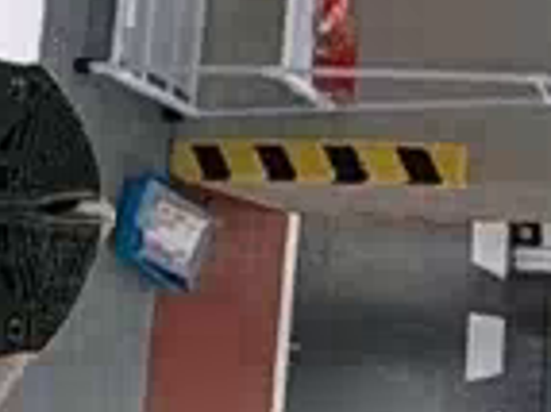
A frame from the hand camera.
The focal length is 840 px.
In this image, the depth of the spot at pixel [140, 102] is roughly 7.1 feet.
Between the spot at pixel [472, 229] and the spot at pixel [260, 206], the object deeper in the scene is the spot at pixel [472, 229].
The front-to-back separation from the spot at pixel [94, 406] back to the spot at pixel [352, 363] is 5.9 feet.
The spot at pixel [394, 28] lies at roughly 6.8 feet from the camera.
The photo places the spot at pixel [537, 55] at a depth of 6.3 feet.
Measured point to point, the spot at pixel [472, 229] and the spot at pixel [260, 206] are 12.5 feet apart.
